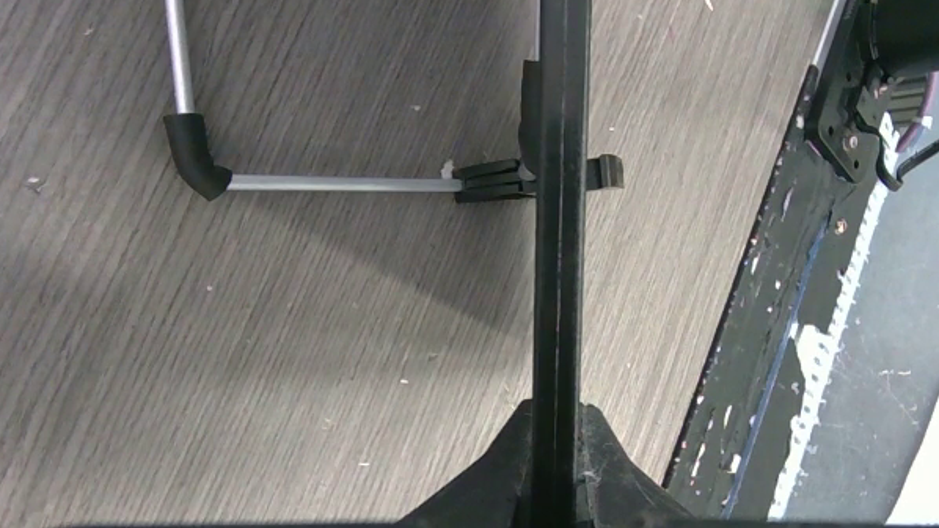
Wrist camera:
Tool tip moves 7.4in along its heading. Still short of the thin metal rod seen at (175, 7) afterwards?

No.

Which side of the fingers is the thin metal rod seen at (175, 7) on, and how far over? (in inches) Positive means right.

-4.4

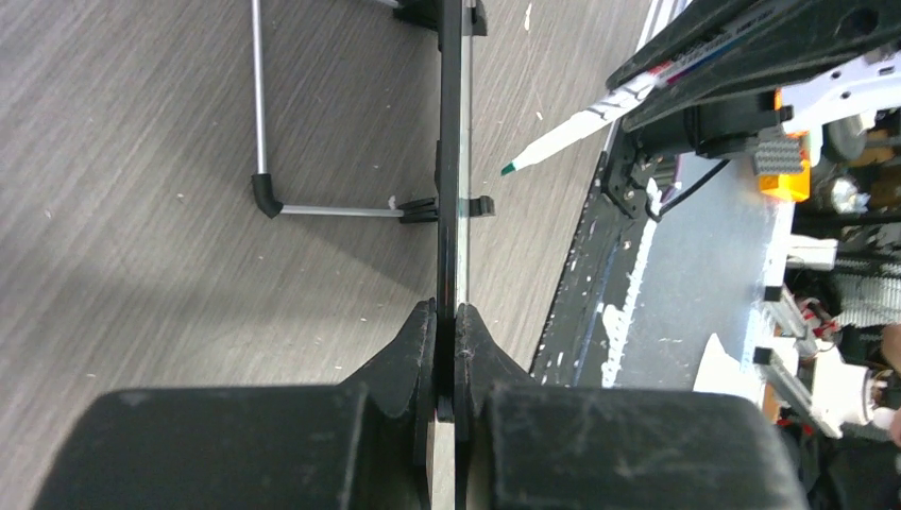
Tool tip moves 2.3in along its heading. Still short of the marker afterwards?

Yes.

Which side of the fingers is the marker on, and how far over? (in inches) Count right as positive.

2.4

